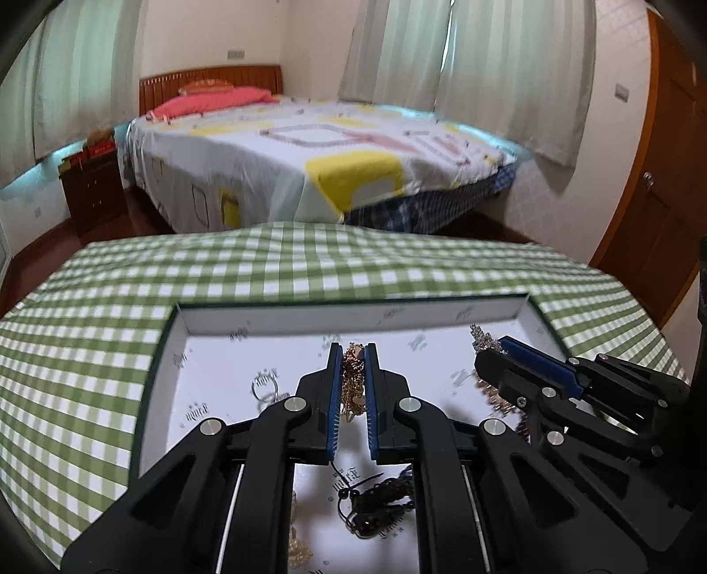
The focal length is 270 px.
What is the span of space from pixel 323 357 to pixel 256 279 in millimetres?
110

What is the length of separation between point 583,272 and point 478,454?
53.5 cm

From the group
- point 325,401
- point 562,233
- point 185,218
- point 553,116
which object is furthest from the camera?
point 562,233

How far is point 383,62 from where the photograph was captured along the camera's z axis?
1.35 meters

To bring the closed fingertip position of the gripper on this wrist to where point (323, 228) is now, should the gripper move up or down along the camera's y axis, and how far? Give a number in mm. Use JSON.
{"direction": "up", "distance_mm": 113}

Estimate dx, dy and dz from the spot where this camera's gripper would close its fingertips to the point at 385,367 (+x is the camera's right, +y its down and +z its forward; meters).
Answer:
(0.025, 0.029, 0.074)

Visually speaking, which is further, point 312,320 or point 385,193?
point 385,193

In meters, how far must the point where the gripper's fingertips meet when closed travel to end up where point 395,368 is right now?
0.09

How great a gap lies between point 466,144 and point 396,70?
2.839 ft

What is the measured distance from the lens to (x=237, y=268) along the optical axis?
26.9 cm

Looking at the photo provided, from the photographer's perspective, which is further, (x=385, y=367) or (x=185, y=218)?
(x=185, y=218)

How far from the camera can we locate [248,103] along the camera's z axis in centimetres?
151.3

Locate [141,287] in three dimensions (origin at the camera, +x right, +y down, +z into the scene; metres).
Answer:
(-0.231, 0.003, 0.230)

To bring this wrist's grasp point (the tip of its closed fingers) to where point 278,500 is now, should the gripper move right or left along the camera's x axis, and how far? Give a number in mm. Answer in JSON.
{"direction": "left", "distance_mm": 16}

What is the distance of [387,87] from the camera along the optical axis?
146.0 cm

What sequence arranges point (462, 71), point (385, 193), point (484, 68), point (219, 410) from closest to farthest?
point (219, 410)
point (385, 193)
point (484, 68)
point (462, 71)

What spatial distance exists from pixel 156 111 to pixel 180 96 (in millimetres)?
208

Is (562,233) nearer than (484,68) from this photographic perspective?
No

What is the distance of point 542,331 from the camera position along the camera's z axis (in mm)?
220

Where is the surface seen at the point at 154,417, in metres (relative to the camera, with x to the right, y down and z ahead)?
(-0.129, 0.086, 0.125)

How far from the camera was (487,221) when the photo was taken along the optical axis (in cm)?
156.4

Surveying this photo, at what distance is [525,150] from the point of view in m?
1.20

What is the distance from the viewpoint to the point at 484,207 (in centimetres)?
154.6

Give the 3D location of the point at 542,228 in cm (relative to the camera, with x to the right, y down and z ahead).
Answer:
(114.8, -34.4, 134.7)

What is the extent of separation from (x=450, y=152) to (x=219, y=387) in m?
0.95

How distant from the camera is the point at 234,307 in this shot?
0.20 meters

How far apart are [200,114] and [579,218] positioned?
234.1 cm
